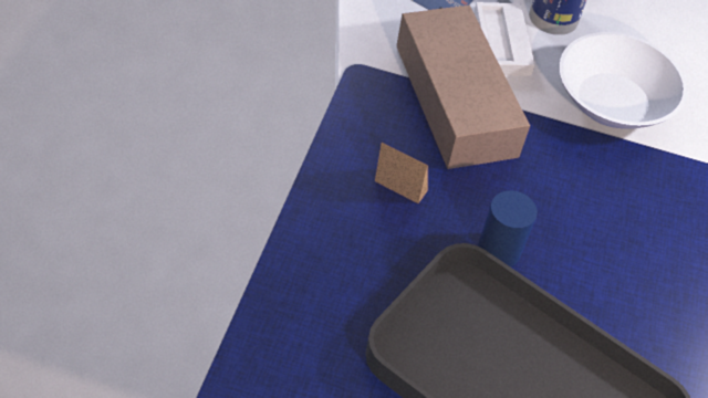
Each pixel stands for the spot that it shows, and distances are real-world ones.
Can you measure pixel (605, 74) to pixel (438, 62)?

20.3 cm

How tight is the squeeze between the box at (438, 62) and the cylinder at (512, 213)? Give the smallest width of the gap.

8.3 cm

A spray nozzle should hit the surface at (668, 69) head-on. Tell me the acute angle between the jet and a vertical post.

58 degrees

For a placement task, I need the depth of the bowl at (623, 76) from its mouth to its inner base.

3.4 cm

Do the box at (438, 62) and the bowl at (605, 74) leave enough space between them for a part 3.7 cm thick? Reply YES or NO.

YES

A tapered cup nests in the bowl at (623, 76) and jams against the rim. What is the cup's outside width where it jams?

12.7 cm

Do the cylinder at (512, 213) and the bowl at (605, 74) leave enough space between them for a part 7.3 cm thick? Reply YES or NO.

YES

